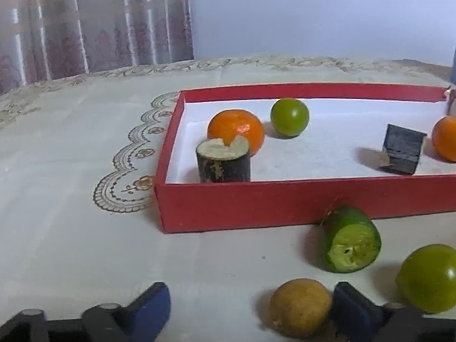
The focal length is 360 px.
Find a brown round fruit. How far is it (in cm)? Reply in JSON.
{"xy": [300, 307], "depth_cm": 13.4}
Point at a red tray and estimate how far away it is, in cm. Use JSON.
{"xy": [357, 199], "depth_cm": 19.8}
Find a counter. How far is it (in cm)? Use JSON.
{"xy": [24, 197], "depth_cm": 24.3}
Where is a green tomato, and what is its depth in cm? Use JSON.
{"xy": [433, 278], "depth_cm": 13.8}
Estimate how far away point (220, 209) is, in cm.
19.5
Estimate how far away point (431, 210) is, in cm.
21.2
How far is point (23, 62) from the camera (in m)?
0.69
